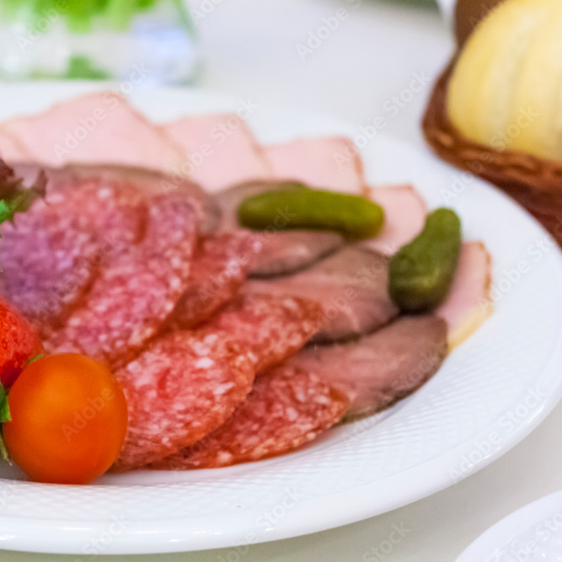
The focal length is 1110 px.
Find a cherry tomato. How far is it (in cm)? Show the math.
Location: (65, 419)
Edge pixels: (55, 483), (77, 355)
Size in the image = √((77 − 55)² + (483 − 355)²) = 130 px
True size ≈ 3.0 cm
Depth = focal length × true size / size in the image = 1110 × 3.0 / 130 = 25.6 cm
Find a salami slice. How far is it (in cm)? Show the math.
Location: (205, 374)
Edge pixels: (114, 467), (301, 300)
Size in the image = √((301 − 114)² + (467 − 300)²) = 251 px
True size ≈ 6.4 cm
Depth = focal length × true size / size in the image = 1110 × 6.4 / 251 = 28.3 cm
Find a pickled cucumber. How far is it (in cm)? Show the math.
Location: (311, 211)
Edge pixels: (238, 206), (383, 216)
Size in the image = √((383 − 238)² + (216 − 206)²) = 145 px
True size ≈ 4.6 cm
Depth = focal length × true size / size in the image = 1110 × 4.6 / 145 = 35.2 cm
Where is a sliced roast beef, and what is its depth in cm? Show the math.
Location: (378, 363)
Edge pixels: (284, 366), (446, 345)
Size in the image = √((446 − 284)² + (366 − 345)²) = 163 px
True size ≈ 4.3 cm
Depth = focal length × true size / size in the image = 1110 × 4.3 / 163 = 29.3 cm
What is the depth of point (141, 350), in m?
0.296
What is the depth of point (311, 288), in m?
0.323
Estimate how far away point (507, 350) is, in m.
0.282
